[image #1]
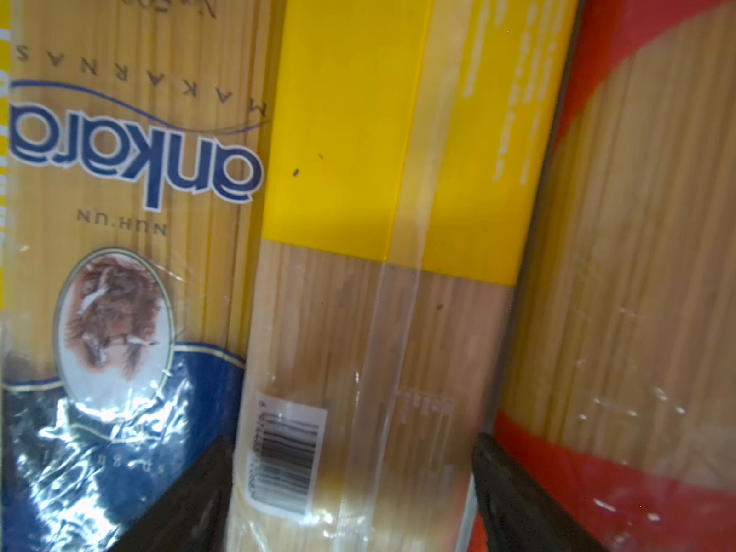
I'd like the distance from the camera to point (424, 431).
3.8 inches
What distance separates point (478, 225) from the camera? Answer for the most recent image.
3.5 inches
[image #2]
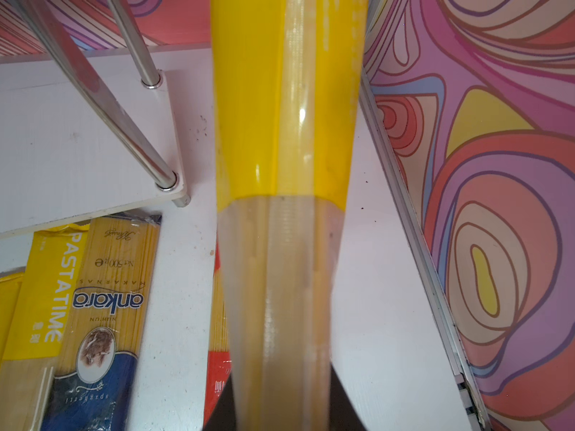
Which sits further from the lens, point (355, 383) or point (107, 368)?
point (355, 383)
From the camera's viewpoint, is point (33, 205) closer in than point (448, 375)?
yes
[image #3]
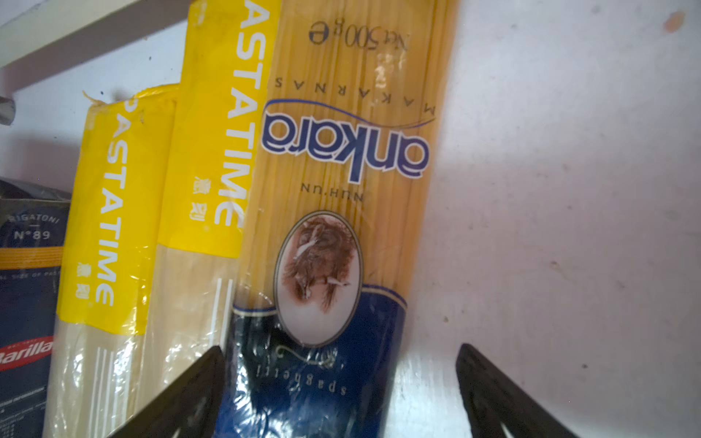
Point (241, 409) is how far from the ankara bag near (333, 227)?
3.5 inches
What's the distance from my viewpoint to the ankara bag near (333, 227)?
4.2 inches
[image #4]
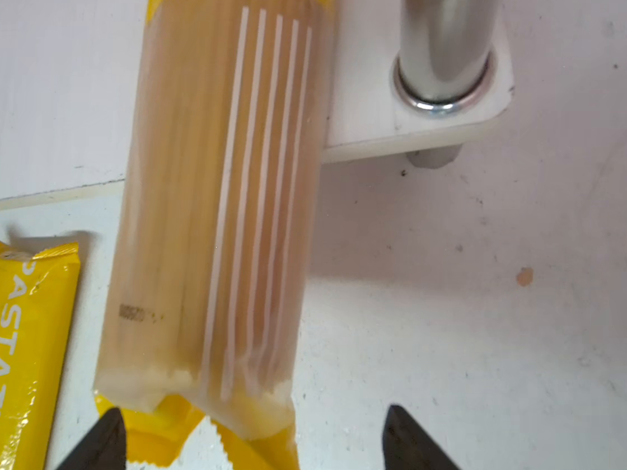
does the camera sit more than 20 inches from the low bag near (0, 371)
no
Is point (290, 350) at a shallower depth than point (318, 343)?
yes
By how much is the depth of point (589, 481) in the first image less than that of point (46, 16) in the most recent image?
3.8 inches
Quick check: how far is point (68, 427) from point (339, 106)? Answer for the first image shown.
5.3 inches
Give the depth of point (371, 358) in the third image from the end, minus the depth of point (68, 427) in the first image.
9.9 inches
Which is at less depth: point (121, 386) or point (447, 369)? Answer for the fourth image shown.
point (121, 386)
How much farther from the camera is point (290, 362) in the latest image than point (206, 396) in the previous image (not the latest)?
1.5 inches
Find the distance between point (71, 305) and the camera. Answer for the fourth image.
8.7 inches
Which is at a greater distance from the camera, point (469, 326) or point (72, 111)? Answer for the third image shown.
point (72, 111)
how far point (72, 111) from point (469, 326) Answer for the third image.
13.4 inches
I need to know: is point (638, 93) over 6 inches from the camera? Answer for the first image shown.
no
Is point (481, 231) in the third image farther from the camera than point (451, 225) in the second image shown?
no
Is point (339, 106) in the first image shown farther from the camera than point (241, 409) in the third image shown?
no
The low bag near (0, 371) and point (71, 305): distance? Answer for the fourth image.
2.0 inches
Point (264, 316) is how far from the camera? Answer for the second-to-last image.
4.4 inches
